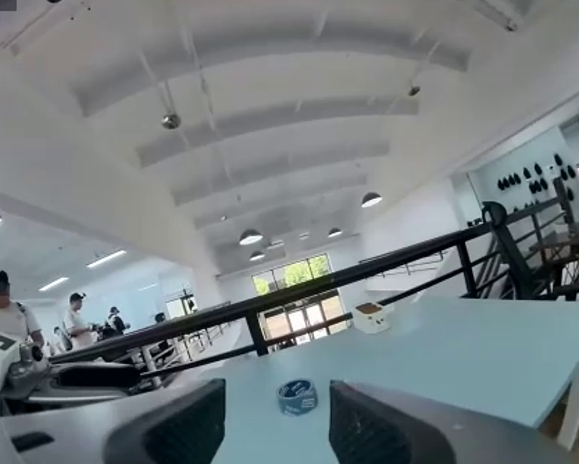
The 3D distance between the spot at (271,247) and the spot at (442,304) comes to 6.0 m.
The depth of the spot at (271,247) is 6.6 m.
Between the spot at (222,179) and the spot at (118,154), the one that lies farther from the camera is the spot at (222,179).
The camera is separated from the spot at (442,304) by 0.8 m.
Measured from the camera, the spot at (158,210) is 3.7 m away.
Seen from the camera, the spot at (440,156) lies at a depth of 4.2 m.
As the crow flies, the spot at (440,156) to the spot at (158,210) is 6.1 m.
